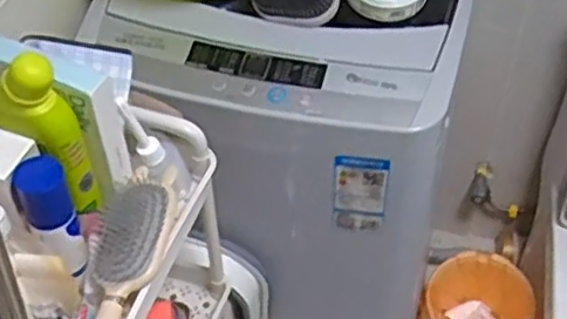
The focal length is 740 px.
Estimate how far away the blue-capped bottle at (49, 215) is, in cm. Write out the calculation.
Edges: (37, 155), (76, 277)
Physical size ≈ 11.2 cm
Size in pixels = √((76 − 37)² + (277 − 155)²) = 128 px
Distance = focal length × physical size / size in pixels = 740 × 11.2 / 128 = 64.8 cm
